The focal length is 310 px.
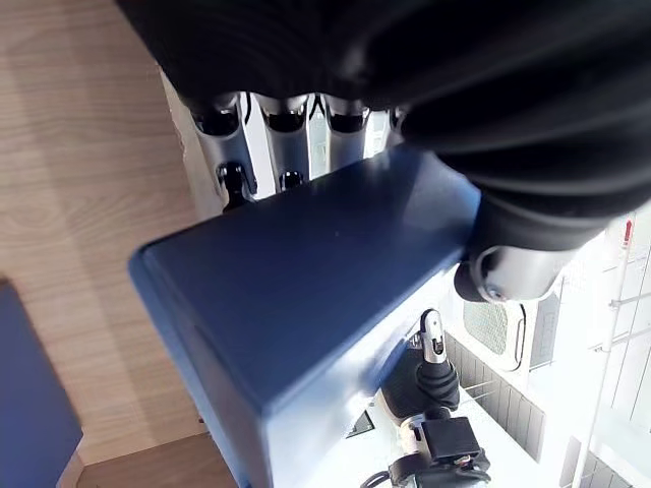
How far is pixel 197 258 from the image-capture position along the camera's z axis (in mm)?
75

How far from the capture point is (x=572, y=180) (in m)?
0.05

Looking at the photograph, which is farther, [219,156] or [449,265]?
[219,156]

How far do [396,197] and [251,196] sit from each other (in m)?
0.06

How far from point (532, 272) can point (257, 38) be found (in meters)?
0.08

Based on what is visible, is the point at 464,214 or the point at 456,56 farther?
the point at 464,214

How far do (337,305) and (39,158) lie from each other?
0.51 m

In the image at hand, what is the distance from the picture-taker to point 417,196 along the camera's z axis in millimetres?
103

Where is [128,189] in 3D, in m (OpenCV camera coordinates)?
(-0.273, -0.084, 0.409)

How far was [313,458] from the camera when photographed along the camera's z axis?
0.10 metres

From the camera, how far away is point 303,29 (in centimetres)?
4.9

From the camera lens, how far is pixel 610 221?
0.06 metres

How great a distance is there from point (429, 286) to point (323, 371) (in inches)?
1.51

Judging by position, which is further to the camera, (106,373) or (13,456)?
(106,373)

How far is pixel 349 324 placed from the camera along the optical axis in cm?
6.9

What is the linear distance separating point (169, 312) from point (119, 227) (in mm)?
438

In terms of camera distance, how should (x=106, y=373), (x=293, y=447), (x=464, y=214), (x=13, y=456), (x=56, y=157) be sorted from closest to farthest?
1. (x=293, y=447)
2. (x=464, y=214)
3. (x=13, y=456)
4. (x=56, y=157)
5. (x=106, y=373)

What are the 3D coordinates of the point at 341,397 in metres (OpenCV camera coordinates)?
(0.002, 0.039, 0.083)

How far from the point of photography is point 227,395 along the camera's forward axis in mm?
66

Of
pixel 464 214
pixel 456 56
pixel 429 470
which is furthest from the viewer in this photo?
pixel 429 470

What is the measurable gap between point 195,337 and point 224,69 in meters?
0.06

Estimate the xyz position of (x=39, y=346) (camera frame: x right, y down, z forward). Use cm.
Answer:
(-40.0, 12.8, 41.3)

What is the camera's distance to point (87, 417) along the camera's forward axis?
50.8cm
